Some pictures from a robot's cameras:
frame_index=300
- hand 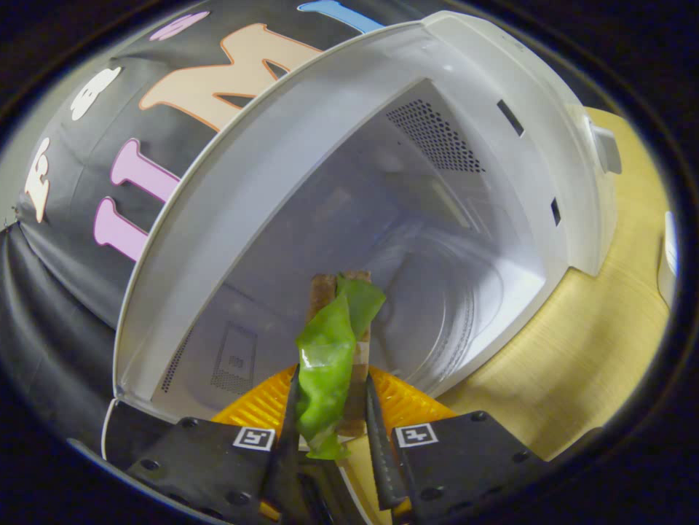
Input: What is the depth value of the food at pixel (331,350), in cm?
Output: 10.4
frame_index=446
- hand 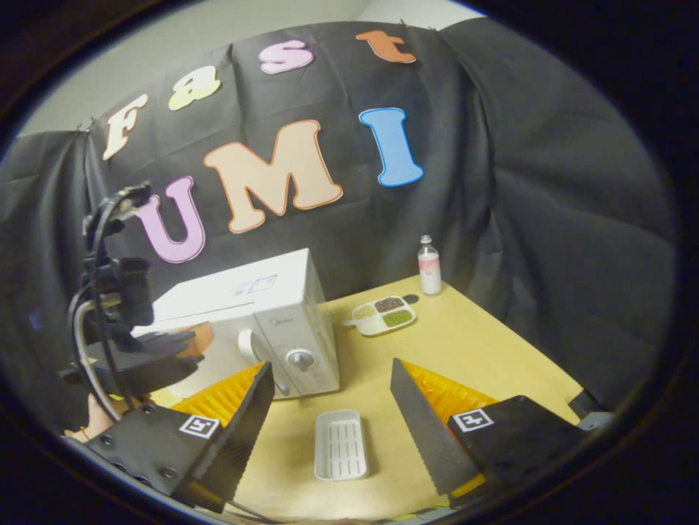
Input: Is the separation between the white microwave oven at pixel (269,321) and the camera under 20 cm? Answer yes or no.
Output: no
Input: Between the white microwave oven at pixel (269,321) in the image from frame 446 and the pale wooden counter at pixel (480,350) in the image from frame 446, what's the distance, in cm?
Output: 41.7
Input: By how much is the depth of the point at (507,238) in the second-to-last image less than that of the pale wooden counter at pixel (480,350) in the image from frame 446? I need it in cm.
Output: 24.7
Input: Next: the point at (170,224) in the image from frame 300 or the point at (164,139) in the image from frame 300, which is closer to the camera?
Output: point at (170,224) in the image from frame 300
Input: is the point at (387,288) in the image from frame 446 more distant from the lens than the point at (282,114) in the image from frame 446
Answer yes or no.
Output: yes
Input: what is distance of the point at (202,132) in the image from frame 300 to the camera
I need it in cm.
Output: 31.4
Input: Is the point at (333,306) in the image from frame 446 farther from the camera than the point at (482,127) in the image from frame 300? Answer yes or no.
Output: yes
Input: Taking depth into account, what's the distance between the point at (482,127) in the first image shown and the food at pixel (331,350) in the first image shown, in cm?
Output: 14.2
